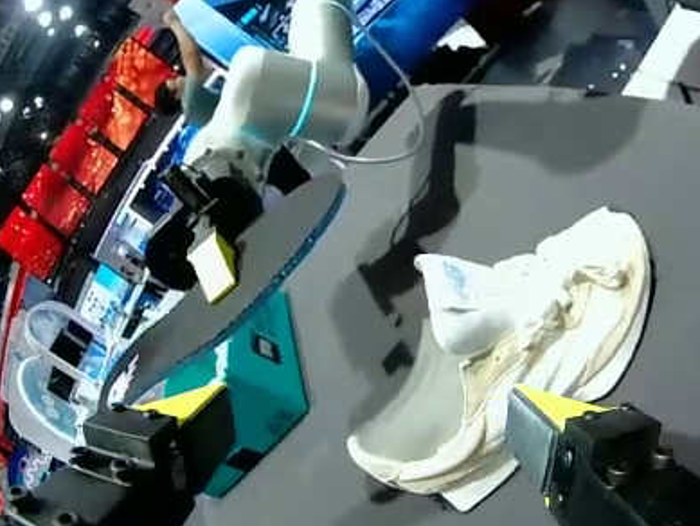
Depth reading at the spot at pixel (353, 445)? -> ~25.4 cm
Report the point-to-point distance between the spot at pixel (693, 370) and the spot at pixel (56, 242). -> ~785.6 cm
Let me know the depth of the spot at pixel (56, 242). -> ~553.3 cm
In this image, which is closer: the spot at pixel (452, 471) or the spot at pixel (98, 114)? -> The spot at pixel (452, 471)
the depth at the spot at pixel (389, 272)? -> ~56.9 cm
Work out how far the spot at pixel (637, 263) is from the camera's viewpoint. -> ~22.1 cm
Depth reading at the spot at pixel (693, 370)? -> ~17.9 cm
